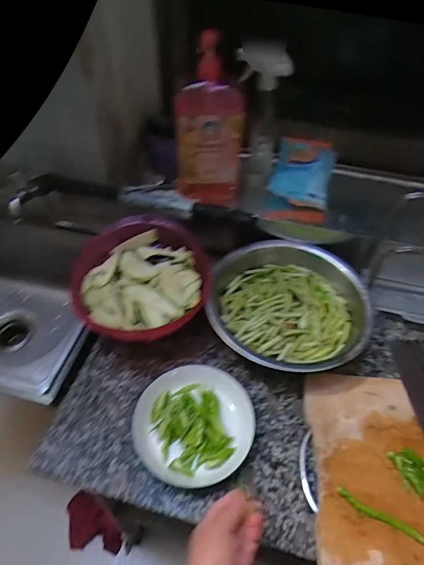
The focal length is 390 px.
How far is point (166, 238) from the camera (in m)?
0.642
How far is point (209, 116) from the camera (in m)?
0.631
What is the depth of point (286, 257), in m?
0.646
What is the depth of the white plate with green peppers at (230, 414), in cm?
56.5
